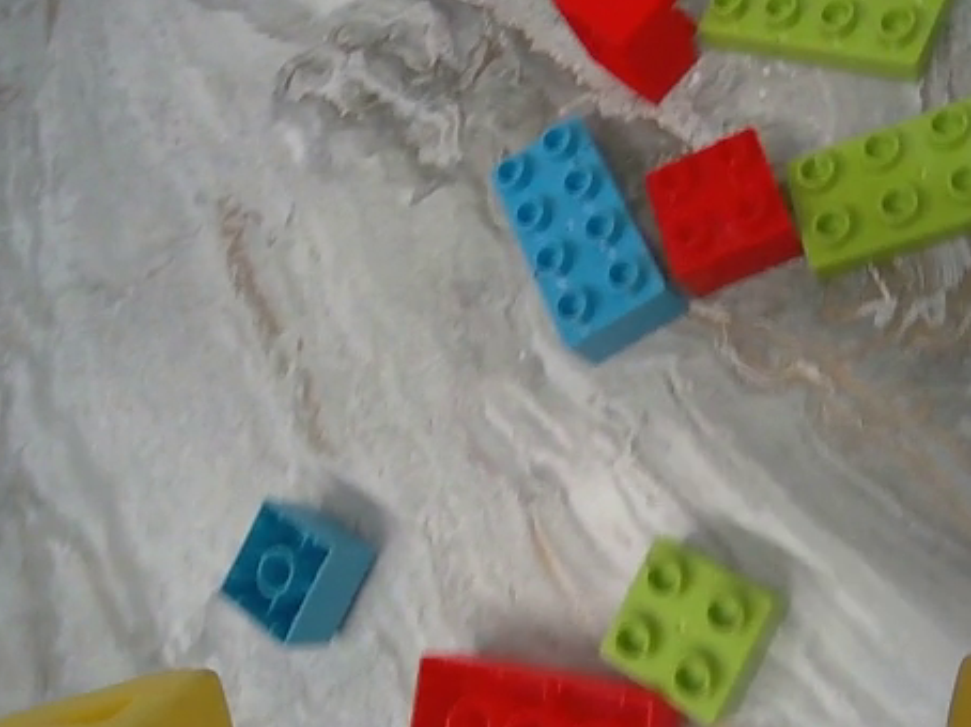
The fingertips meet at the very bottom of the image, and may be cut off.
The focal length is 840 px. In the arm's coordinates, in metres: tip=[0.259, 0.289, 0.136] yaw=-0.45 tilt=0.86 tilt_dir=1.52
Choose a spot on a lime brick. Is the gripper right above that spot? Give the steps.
Lime brick: pixel (694, 625)
Where the gripper would land: (800, 680)
Offset right in the image ≈ -0.019 m
Offset up in the image ≈ 0.013 m
Image right, in the arm's axes = (cos(yaw), sin(yaw)) = (cos(-0.45), sin(-0.45)) = (0.900, -0.435)
Image up, in the arm's axes = (-sin(yaw), cos(yaw)) = (0.435, 0.900)
Move = offset right × image right + offset up × image up = -0.019 × (0.900, -0.435) + 0.013 × (0.435, 0.900) = (-0.011, 0.020) m
New position = tip + move = (0.259, 0.289) + (-0.011, 0.020) = (0.248, 0.309) m
Distance to move = √((-0.011)² + 0.020²) = 0.023 m
Lined up (within 0.02 m)? 0.023 ≥ 0.02, so no
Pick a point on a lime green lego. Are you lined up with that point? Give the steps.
Lime green lego: pixel (860, 9)
Where the gripper would land: (800, 680)
Offset right in the image ≈ 0.038 m
Offset up in the image ≈ 0.168 m
Image right, in the arm's axes = (cos(yaw), sin(yaw)) = (cos(-0.45), sin(-0.45)) = (0.900, -0.435)
Image up, in the arm's axes = (-sin(yaw), cos(yaw)) = (0.435, 0.900)
Move = offset right × image right + offset up × image up = 0.038 × (0.900, -0.435) + 0.168 × (0.435, 0.900) = (0.107, 0.135) m
New position = tip + move = (0.259, 0.289) + (0.107, 0.135) = (0.366, 0.424) m
Distance to move = √(0.107² + 0.135²) = 0.172 m
Lined up (within 0.02 m)? 0.172 ≥ 0.02, so no
